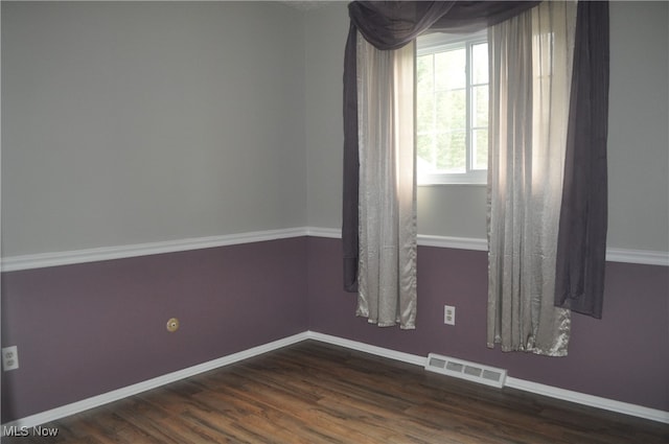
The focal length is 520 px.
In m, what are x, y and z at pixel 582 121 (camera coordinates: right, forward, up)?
(1.23, 2.60, 0.50)

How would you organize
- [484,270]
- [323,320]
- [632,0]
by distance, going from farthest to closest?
[323,320]
[484,270]
[632,0]

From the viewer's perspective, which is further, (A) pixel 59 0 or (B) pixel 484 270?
(B) pixel 484 270

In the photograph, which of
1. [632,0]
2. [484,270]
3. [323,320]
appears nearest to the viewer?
[632,0]

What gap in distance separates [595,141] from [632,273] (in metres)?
0.71

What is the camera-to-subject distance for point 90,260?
284 centimetres

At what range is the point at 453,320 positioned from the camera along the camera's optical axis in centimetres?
333

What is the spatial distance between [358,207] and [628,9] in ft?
6.13

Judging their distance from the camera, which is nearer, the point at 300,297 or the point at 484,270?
the point at 484,270

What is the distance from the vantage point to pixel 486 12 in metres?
2.88

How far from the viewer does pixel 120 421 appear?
8.92ft

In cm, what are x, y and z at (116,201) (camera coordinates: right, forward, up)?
(-123, 294, 12)

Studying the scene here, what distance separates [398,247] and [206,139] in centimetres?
142

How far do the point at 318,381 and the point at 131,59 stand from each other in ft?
7.25

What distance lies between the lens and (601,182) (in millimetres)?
2604

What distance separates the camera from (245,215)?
3.63 m

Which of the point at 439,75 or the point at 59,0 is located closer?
the point at 59,0

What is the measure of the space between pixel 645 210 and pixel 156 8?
115 inches

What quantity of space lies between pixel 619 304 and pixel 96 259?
9.18 feet

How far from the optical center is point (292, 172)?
3.96 m

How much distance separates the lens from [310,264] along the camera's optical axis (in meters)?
4.08

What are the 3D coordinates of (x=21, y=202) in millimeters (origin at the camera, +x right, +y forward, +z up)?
(-1549, 2584, 98)

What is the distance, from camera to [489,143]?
293 centimetres
